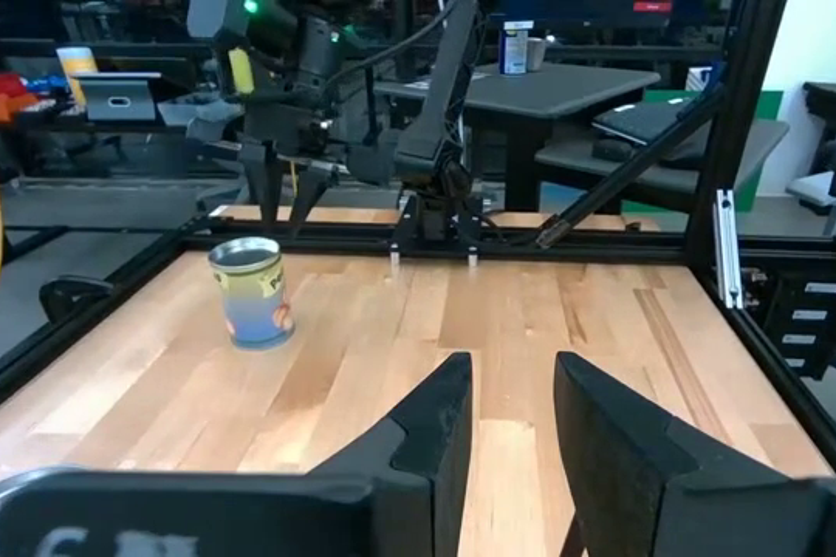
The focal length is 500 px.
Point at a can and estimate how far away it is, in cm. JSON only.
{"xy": [245, 260], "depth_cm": 49.3}
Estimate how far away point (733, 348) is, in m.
0.533
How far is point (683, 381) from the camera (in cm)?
48.7
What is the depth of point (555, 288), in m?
0.641
